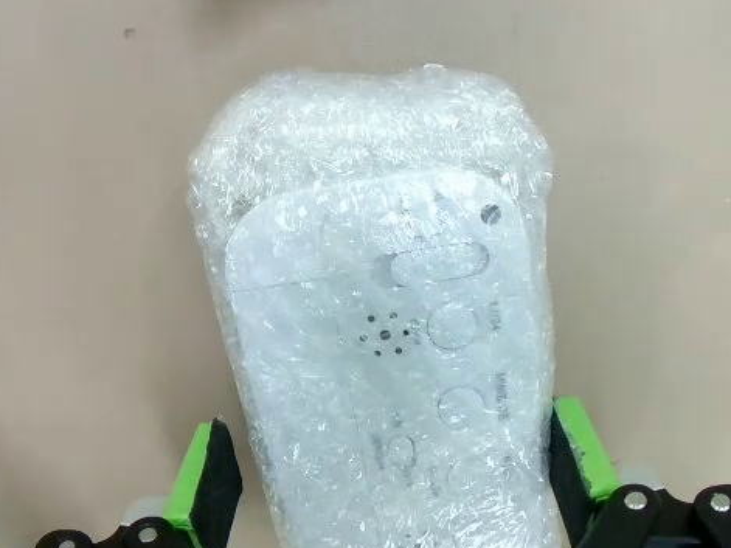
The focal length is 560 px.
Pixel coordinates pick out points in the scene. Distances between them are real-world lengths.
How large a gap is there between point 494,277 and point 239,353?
0.056 metres

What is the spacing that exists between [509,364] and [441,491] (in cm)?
3.4

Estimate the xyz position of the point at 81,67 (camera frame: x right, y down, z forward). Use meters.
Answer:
(-0.096, -0.069, 0.164)

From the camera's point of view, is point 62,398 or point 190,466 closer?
point 190,466

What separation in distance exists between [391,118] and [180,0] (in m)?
0.096

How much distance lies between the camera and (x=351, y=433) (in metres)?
0.120

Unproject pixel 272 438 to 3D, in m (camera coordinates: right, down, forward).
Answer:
(-0.021, 0.037, 0.121)

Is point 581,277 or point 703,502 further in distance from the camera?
point 581,277

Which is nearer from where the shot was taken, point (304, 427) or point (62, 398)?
point (304, 427)

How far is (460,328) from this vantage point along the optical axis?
0.378ft

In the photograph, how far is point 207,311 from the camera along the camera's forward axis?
7.20 inches

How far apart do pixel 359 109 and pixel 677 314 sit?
137 mm

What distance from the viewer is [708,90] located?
0.514ft

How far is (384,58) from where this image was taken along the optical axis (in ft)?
0.526

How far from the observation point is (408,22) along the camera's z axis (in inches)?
6.19

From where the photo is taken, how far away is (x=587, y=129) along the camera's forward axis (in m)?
0.163

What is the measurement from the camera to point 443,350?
0.116 metres
